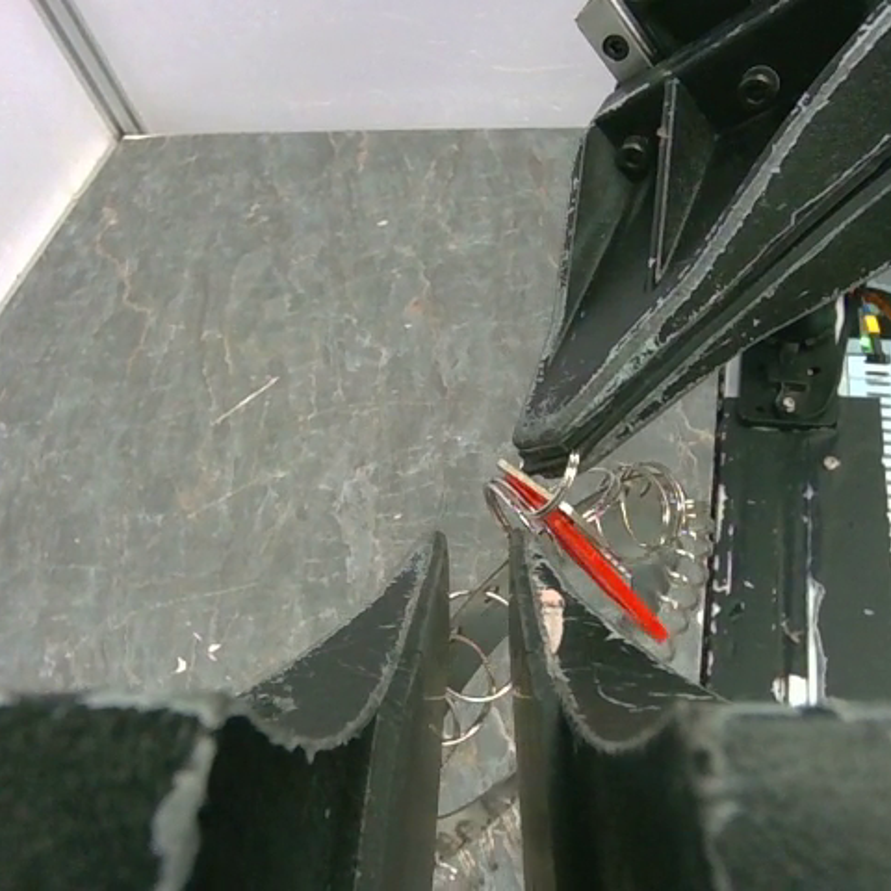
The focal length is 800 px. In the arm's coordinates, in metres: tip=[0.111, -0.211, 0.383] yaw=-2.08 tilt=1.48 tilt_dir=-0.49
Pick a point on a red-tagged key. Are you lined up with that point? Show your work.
Red-tagged key: at (524, 487)
Where the gripper would land if lowered vertically: (599, 848)
Gap right in the image ~ 0.010 m (measured parallel to the ground, though from here the point appears left of the landing spot)
Gap up in the image ~ 0.013 m
Image right, in the arm's axes = (cos(yaw), sin(yaw)) = (cos(-2.08), sin(-2.08)) = (-0.487, -0.873)
Image up, in the arm's axes = (-sin(yaw), cos(yaw)) = (0.873, -0.487)
Move = gap right * image right + gap up * image up = 0.010 * (-0.487, -0.873) + 0.013 * (0.873, -0.487) = (0.006, -0.015) m
Goal = tip + move = (0.111, -0.211) + (0.006, -0.015) = (0.117, -0.226) m
Distance to move = sqrt(0.006**2 + (-0.015)**2) = 0.016 m
Lined up (within 0.02 m)? 0.016 < 0.02, so yes
